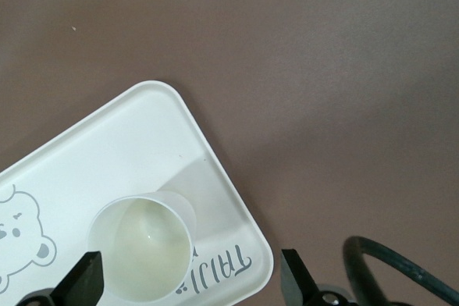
Q1. Say the cup is blown rightward. Does it drift toward the edge or the middle of the image?
A) the edge B) the middle
A1. B

Q2. If someone accidentally deleted half the image and the cup survived, which half went, left or right?
A) left B) right
A2. B

